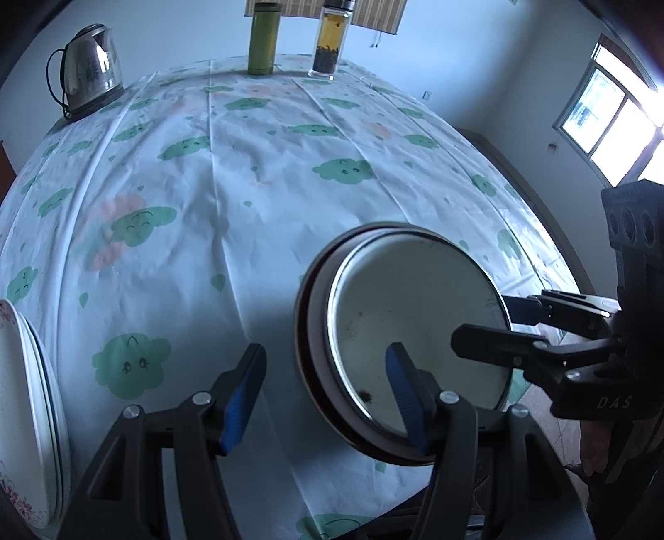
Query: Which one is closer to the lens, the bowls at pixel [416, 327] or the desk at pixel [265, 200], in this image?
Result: the bowls
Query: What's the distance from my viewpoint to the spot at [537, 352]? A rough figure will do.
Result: about 8 cm
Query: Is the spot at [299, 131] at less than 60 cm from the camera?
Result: yes
